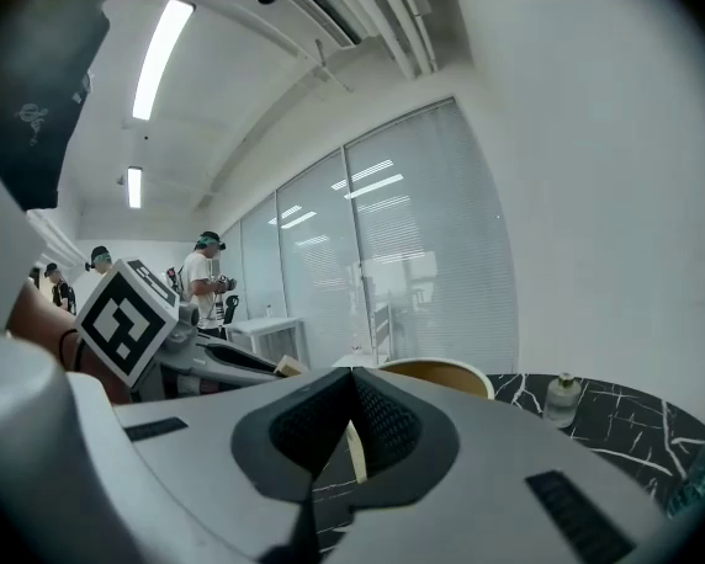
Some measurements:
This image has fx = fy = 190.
**Where in the image can you see any container?**
[443, 376]

**what depth is the spot at [403, 228] at
No need to be exact.**
1341 millimetres

**What distance is the spot at [274, 301] from the camera at? No need to be exact.**
2258 millimetres

